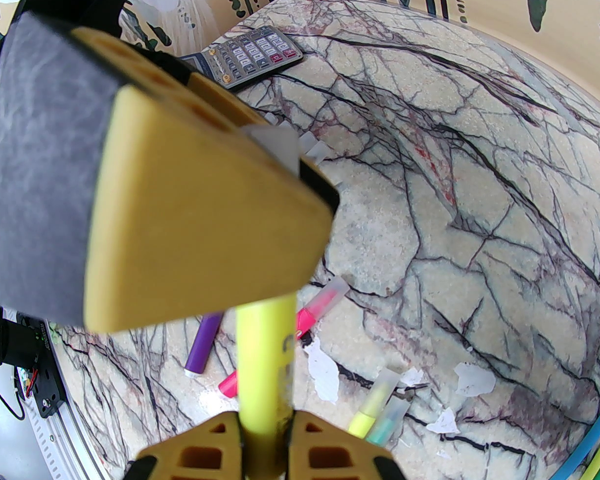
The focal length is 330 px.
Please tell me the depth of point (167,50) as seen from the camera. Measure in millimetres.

509 mm

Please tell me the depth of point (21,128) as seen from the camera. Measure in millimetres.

30 mm

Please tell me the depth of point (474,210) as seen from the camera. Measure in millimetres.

243 mm

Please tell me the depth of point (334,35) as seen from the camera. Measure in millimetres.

393 mm

